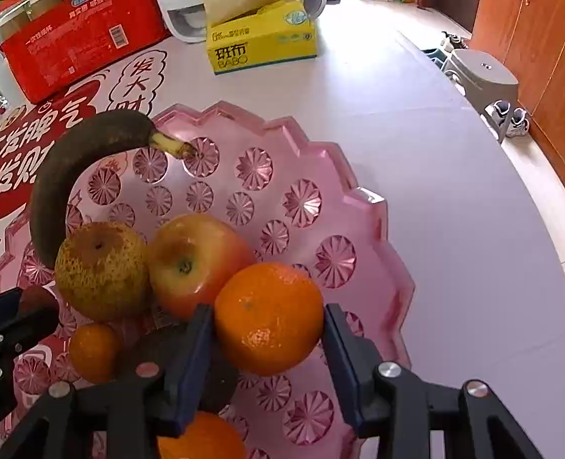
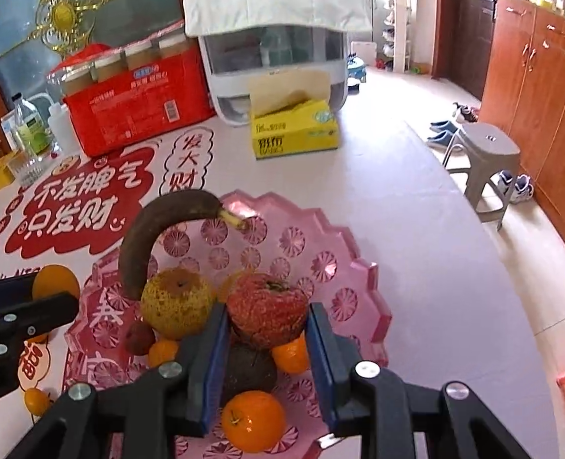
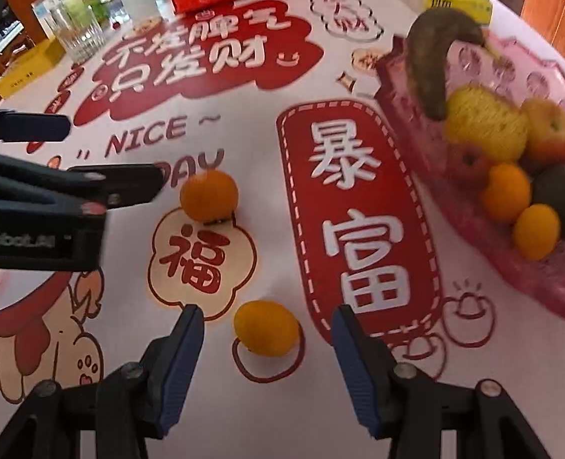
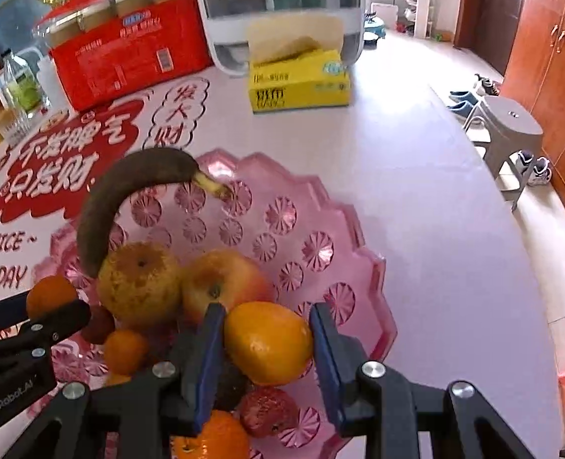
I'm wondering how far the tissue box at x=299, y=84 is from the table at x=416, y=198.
8.0 in

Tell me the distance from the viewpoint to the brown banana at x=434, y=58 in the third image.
6.8 in

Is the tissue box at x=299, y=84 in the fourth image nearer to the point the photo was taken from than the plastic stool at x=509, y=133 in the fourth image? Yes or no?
yes

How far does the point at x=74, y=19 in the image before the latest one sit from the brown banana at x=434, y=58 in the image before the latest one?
25.1 in

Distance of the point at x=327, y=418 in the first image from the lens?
4.7 in

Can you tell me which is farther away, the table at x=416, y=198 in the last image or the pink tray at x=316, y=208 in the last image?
the table

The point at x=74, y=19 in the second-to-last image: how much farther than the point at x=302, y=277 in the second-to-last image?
7.9 in

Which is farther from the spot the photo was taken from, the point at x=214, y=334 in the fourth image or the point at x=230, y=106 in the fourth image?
the point at x=230, y=106 in the fourth image

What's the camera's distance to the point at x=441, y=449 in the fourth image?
2.3 in

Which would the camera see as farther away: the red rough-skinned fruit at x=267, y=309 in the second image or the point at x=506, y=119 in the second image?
the point at x=506, y=119 in the second image

